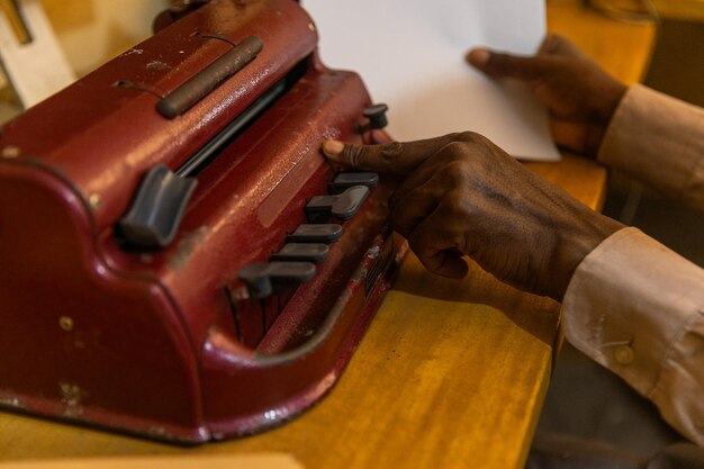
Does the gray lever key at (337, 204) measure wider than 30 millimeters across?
No.
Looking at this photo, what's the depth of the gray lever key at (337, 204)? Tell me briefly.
Somewhere near 686 millimeters.
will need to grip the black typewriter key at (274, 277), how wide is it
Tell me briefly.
Close to 16 millimeters.
